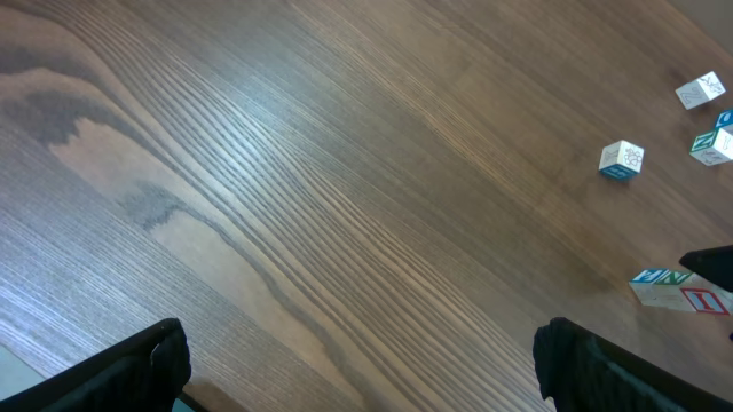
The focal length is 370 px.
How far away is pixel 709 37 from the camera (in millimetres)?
510

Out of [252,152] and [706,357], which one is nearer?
[252,152]

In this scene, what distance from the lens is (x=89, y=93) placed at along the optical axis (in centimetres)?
36.4

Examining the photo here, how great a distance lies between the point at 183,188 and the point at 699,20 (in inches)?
27.56

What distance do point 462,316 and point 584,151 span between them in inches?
9.83

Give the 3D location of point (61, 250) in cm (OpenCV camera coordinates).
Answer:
(-28.0, 3.9, 33.6)

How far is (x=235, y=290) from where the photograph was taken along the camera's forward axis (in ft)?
1.160

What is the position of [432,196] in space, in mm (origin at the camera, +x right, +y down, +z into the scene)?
(70, -11, 402)

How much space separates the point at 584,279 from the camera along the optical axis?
0.414m

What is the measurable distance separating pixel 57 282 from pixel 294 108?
0.273 metres

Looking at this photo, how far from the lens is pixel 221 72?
389mm

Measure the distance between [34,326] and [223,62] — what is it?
30.1cm

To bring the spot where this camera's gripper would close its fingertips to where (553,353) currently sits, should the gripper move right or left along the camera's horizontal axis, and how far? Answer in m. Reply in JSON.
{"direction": "right", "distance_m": 0.047}

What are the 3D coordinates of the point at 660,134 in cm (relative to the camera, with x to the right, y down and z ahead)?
(37.1, -9.2, 46.6)

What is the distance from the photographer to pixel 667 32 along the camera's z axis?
0.499 metres

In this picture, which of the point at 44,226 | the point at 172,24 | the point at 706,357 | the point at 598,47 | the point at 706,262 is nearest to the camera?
the point at 706,262

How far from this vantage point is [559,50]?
46.4cm

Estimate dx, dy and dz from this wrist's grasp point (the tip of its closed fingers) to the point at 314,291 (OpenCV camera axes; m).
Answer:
(-0.051, 0.049, 0.270)

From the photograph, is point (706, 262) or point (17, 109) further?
point (17, 109)

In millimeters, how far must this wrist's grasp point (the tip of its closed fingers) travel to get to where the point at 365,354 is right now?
289

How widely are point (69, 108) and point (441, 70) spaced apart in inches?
15.32

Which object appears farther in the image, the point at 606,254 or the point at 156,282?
the point at 606,254

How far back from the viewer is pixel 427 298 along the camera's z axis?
1.254 feet

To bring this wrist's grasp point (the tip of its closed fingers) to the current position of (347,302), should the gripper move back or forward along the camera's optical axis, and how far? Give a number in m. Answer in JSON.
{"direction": "forward", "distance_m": 0.273}

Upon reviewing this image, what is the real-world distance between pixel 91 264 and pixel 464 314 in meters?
0.362

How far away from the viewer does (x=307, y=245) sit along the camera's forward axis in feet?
1.220

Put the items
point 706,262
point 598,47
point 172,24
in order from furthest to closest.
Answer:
point 598,47 → point 172,24 → point 706,262
